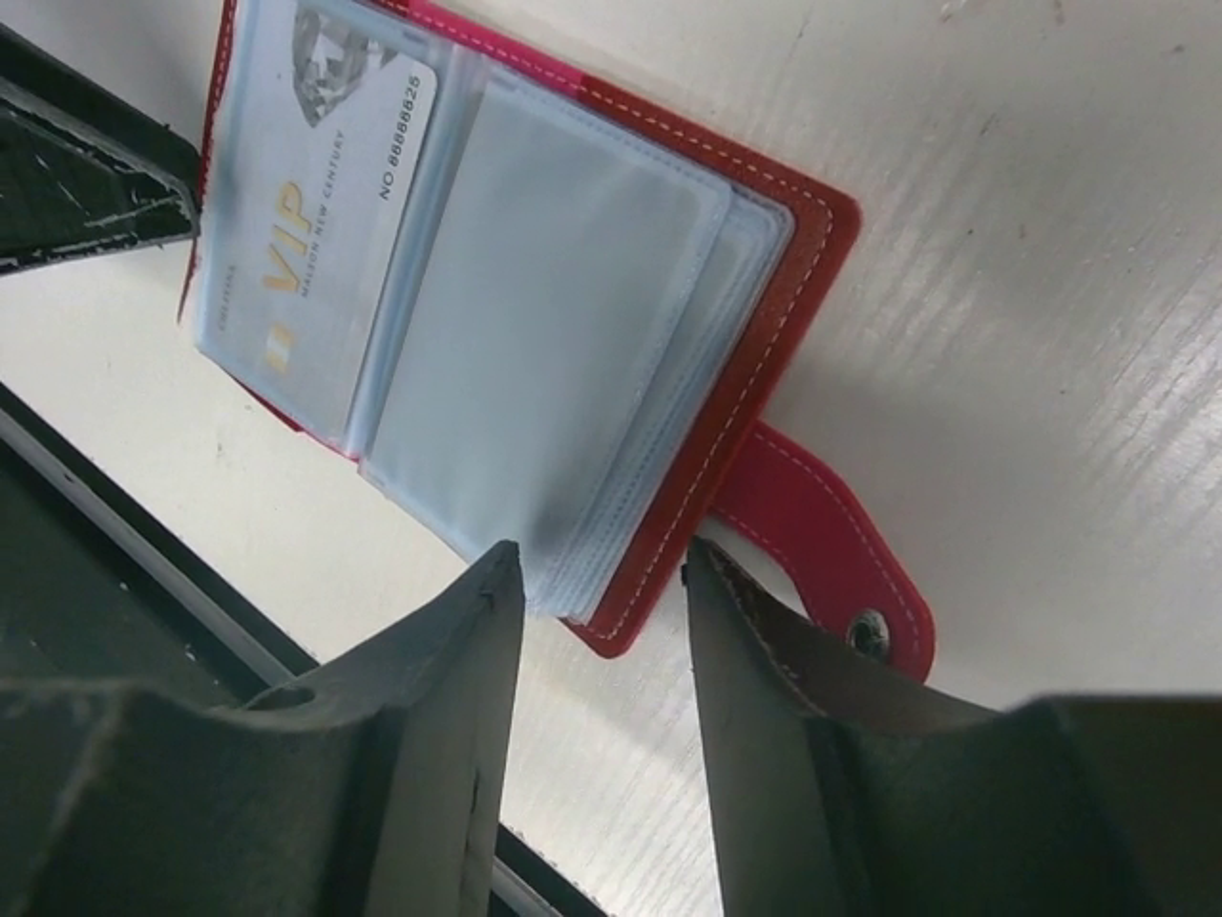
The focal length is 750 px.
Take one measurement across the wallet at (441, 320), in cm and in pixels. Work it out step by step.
Physical span: about 10.0 cm
Edges: (365, 478), (567, 65)
Span in pixels = sqrt((567 - 365)^2 + (478 - 65)^2) = 460 px
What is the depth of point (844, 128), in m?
0.12
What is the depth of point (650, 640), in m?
0.16
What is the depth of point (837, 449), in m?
0.13
